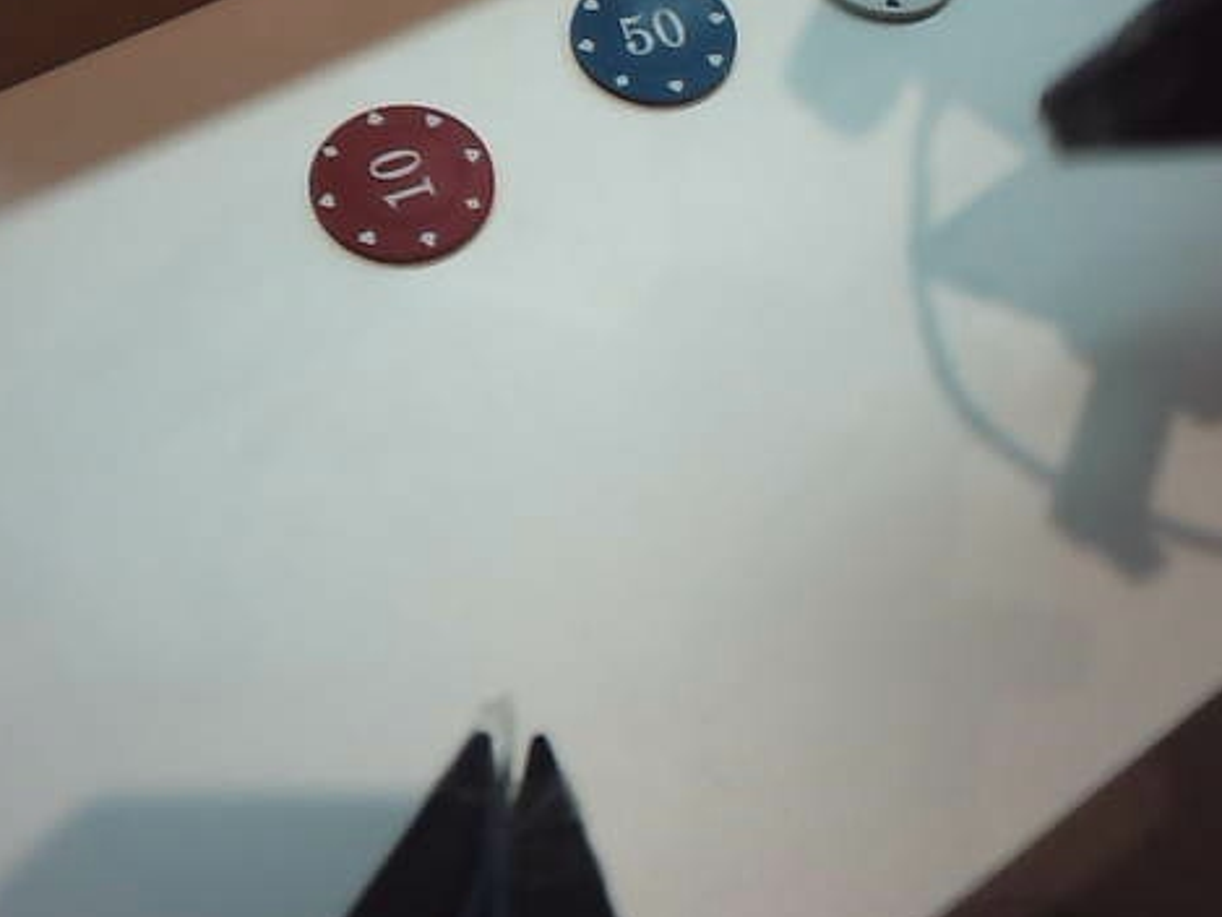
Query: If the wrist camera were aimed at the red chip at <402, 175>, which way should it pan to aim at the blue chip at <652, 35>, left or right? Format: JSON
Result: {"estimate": "right"}
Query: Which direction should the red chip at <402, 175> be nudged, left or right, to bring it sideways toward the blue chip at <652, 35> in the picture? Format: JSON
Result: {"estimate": "right"}
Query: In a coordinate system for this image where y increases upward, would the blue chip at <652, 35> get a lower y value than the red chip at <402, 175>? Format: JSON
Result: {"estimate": "no"}
